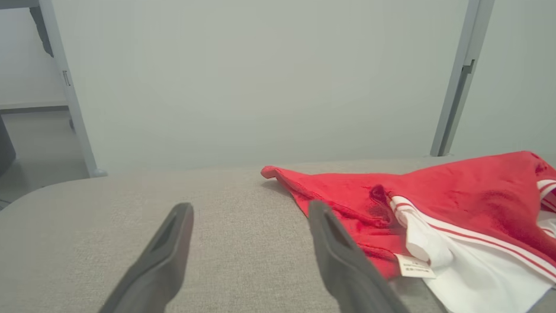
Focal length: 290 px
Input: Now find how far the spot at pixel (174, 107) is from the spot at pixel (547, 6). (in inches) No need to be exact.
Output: Straight line: 37 in.
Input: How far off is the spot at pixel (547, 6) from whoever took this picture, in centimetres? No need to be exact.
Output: About 74 cm.
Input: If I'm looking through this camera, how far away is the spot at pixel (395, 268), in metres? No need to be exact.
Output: Roughly 0.26 m from the viewpoint.
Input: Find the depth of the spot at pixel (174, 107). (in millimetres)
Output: Roughly 718 mm.
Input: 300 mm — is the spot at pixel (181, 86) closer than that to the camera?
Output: No.
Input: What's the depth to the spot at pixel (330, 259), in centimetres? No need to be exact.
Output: That's 8 cm.
